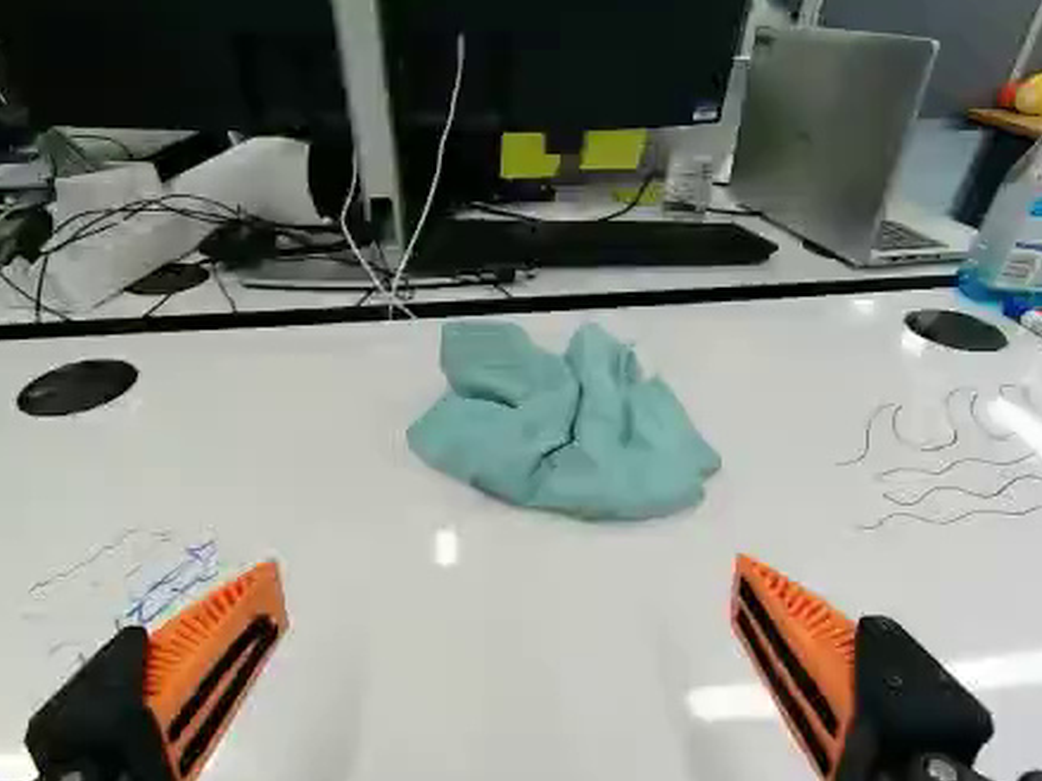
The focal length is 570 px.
**Question:** In camera terms, the target is the laptop located at <834, 96>: what left/right, up/down and forward/back move should the green towel located at <575, 435> make to get there?
**Answer:** 33.2cm right, 39.6cm up and 25.4cm forward

**Question:** Could you check if the spray bottle located at <1031, 252> is to the left or right of the green towel located at <575, 435> in this image?
**Answer:** right

**Question:** Direction check: does moving the keyboard located at <454, 245> to the laptop located at <834, 96> mean going left or right in the image?
**Answer:** right

